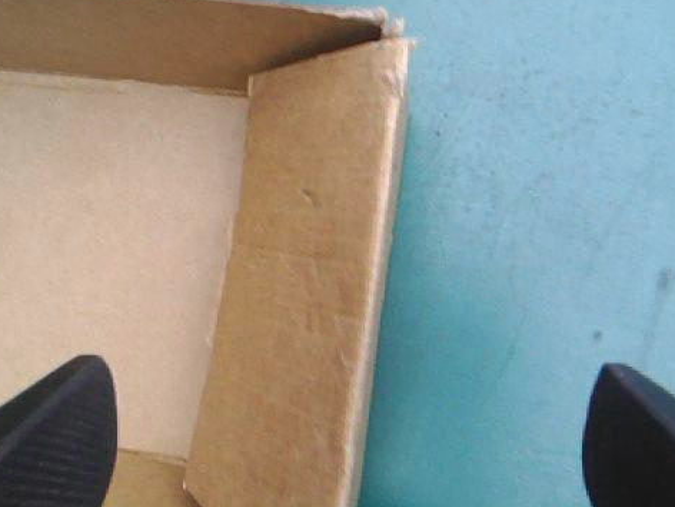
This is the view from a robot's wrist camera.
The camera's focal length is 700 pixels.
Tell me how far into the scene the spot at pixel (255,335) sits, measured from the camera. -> Looks like 10.6 in.
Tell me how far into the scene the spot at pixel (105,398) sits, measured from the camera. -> Looks like 4.6 in.
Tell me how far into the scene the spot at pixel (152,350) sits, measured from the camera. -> Looks like 13.3 in.
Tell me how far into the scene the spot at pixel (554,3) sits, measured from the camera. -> Looks like 12.6 in.
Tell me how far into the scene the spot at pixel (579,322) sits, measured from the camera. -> Looks like 12.4 in.
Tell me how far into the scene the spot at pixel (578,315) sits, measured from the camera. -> Looks like 12.4 in.
